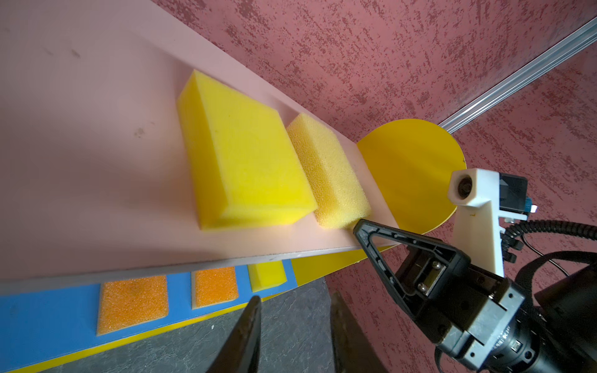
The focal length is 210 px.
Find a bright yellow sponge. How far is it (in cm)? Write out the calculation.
Location: (266, 273)
Opposite edges: (249, 278), (285, 271)
Apparent span = sqrt((285 - 249)^2 + (278 - 271)^2) = 37 px
Real span: about 7.4 cm
Depth = focal length * real span / apparent span = 210 * 7.4 / 37 = 42.0 cm
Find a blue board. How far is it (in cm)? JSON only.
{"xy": [48, 321], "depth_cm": 22.1}
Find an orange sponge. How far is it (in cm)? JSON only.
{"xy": [133, 301], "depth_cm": 26.0}
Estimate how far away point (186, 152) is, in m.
0.121
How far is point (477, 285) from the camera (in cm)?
16.0
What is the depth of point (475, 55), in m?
0.458
